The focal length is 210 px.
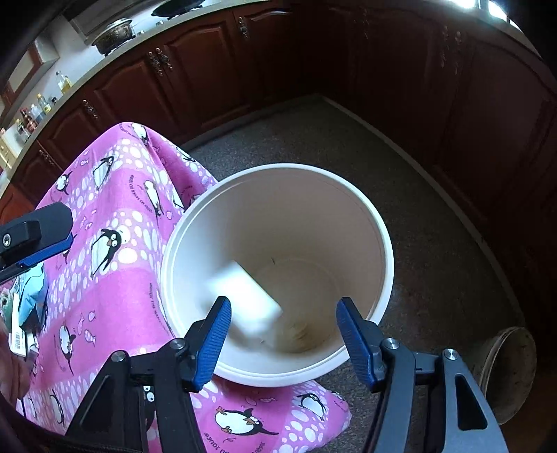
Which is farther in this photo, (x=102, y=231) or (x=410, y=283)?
(x=410, y=283)

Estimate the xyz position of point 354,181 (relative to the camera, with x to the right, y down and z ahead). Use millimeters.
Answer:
(305, -275, 819)

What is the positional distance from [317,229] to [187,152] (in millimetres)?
1119

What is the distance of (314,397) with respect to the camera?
0.255 m

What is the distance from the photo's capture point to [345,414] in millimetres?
273

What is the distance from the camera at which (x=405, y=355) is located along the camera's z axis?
0.062 metres

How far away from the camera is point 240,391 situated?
0.196 meters

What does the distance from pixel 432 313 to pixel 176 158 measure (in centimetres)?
79.5

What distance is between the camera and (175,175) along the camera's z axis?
33.9 cm

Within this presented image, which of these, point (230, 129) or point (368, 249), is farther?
point (230, 129)

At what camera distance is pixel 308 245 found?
39.9 cm

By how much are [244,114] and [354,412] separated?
57.88 inches

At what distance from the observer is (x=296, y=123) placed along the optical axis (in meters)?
1.064

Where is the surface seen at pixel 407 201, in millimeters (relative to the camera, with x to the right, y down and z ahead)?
(502, -184, 730)

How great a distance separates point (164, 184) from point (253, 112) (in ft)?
3.516

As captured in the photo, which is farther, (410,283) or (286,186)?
(410,283)

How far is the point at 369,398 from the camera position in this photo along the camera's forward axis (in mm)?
481
